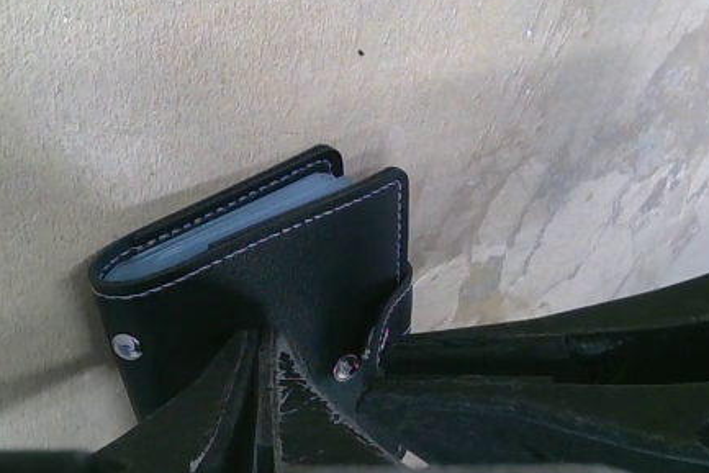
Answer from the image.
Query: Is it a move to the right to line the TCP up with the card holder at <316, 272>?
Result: yes
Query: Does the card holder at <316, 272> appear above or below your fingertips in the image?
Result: In the image, the card holder at <316, 272> is above the fingertips.
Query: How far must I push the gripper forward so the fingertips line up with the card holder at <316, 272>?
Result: Around 0.015 m forward.
